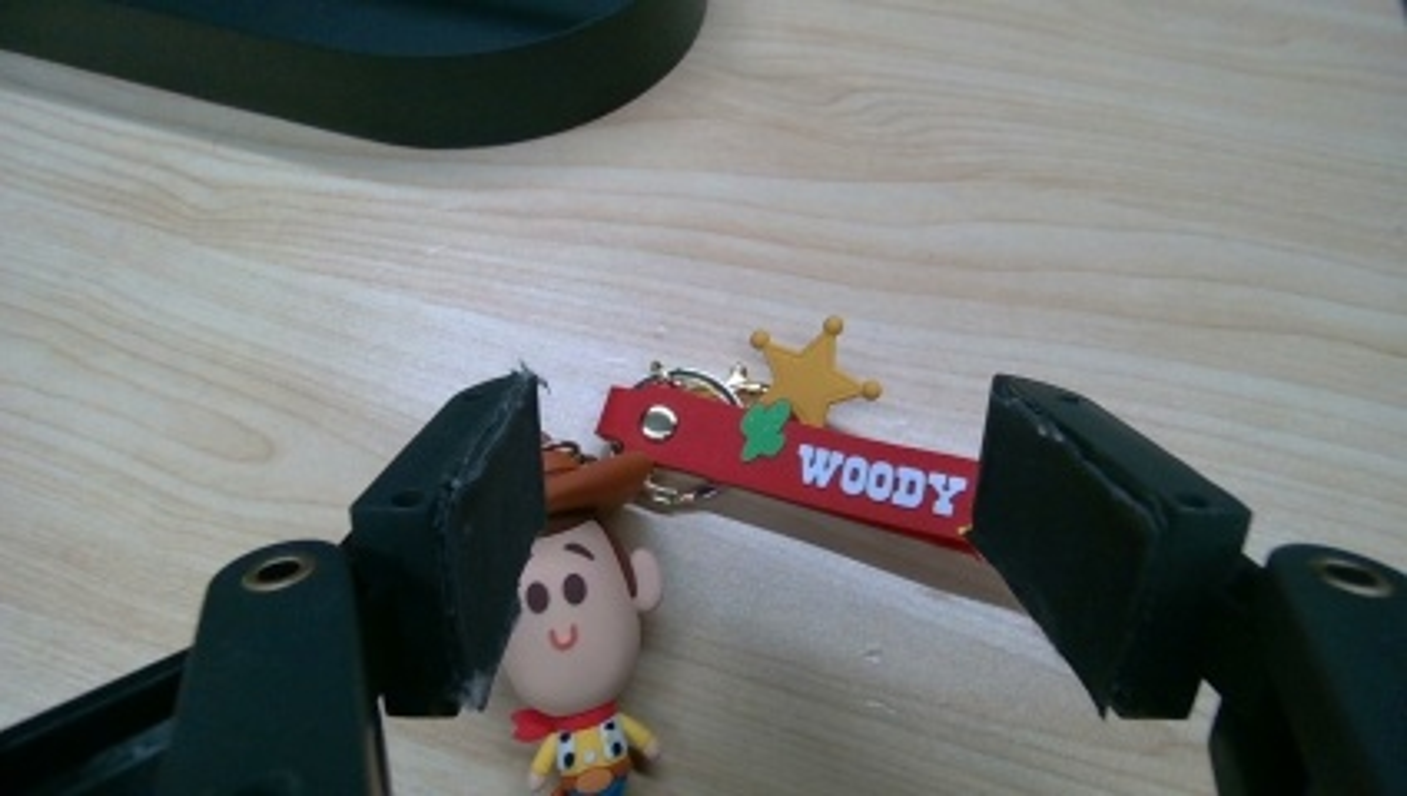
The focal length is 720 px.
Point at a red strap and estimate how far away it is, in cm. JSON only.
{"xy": [897, 489], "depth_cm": 14.2}
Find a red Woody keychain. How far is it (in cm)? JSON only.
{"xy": [731, 429], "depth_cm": 15.0}
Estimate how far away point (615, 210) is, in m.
0.193
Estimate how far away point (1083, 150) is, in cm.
20.8
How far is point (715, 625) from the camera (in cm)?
14.1
